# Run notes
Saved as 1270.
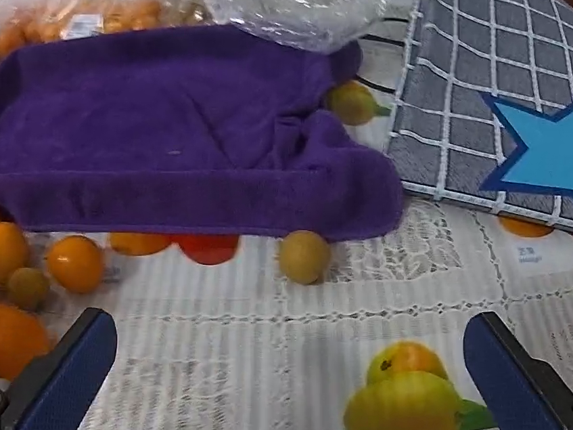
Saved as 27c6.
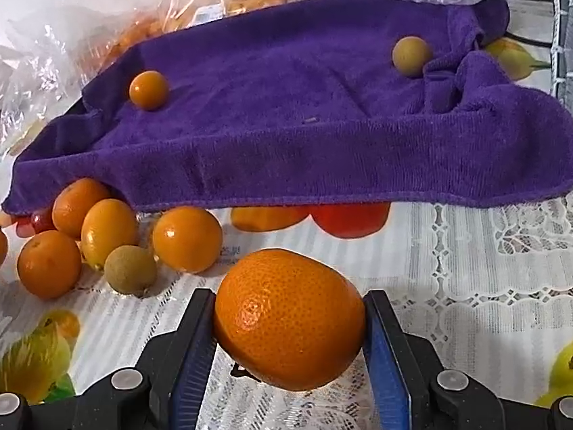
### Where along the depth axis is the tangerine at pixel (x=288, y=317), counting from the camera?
9.9cm

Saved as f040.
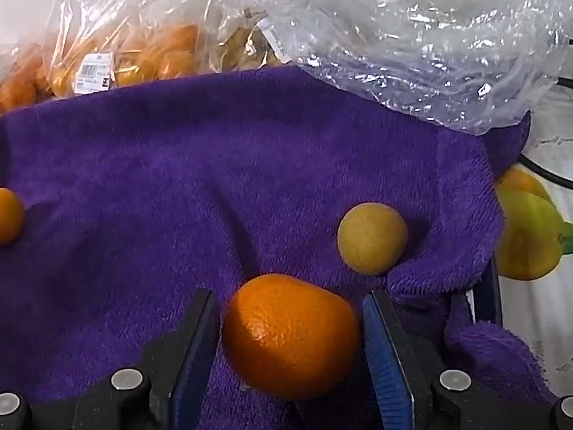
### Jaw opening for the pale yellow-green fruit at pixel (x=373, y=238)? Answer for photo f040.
2.6cm

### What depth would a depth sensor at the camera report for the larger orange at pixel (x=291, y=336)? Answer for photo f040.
10.7cm

